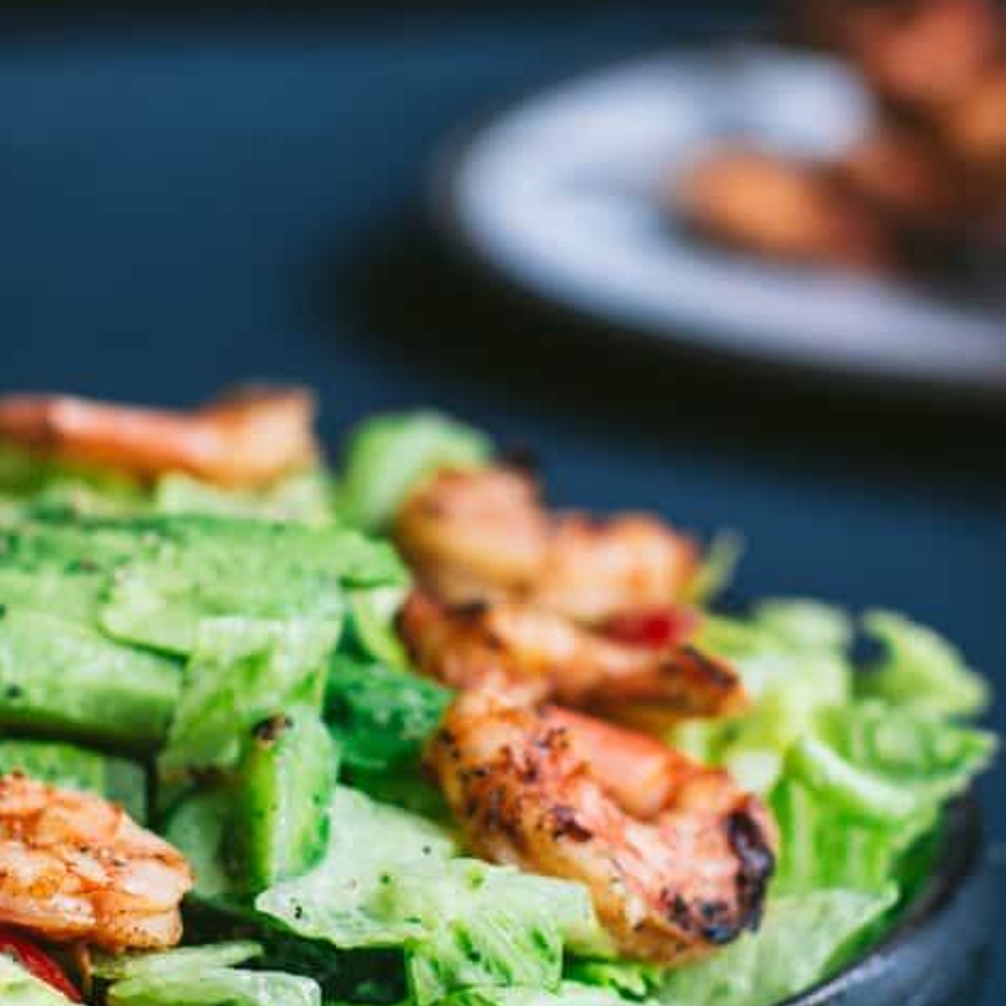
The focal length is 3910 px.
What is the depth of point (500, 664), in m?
0.615
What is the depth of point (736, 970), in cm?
57.8
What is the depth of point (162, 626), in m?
0.588
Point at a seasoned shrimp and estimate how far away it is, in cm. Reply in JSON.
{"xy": [145, 432], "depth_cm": 69.5}
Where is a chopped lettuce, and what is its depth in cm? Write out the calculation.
Pixel: (430, 904)
Edge pixels: (273, 887), (605, 951)
Apparent span = sqrt((605 - 273)^2 + (951 - 887)^2) = 338 px
Physical span ≈ 4.7 cm
Distance from the camera = focal length * physical span / apparent span = 3910 * 4.7 / 338 = 54.4 cm
